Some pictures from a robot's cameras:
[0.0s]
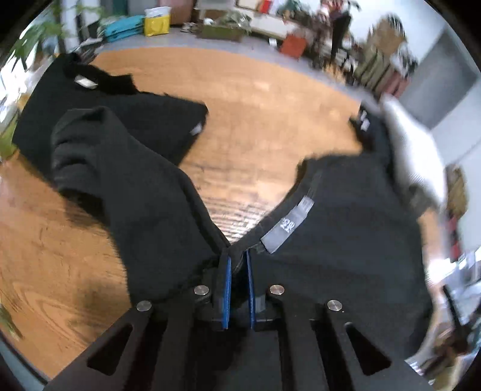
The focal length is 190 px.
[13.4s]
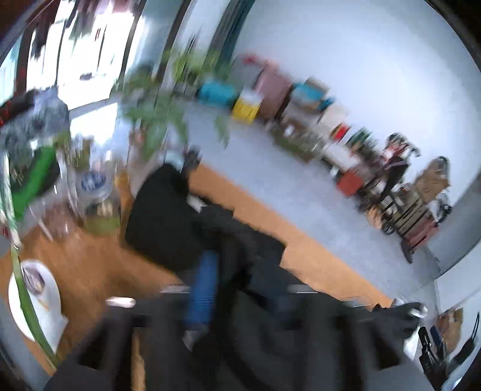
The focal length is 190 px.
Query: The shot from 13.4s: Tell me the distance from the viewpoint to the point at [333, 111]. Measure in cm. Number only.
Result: 174.3
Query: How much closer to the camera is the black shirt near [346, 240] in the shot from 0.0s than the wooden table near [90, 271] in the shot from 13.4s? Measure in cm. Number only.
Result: 6.4
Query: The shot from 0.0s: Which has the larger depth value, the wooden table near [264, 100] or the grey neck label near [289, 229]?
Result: wooden table
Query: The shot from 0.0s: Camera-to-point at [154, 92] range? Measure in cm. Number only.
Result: 24.1
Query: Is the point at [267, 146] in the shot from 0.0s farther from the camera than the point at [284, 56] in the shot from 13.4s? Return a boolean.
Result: false
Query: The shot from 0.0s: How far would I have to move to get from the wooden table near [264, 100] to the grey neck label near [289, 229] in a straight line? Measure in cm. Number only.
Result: 23.4
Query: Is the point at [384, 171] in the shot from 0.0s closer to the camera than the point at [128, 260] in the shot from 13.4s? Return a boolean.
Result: true
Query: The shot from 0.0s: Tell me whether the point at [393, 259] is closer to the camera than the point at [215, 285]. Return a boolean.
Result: false
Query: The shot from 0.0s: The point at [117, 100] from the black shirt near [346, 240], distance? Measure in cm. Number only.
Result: 34.1
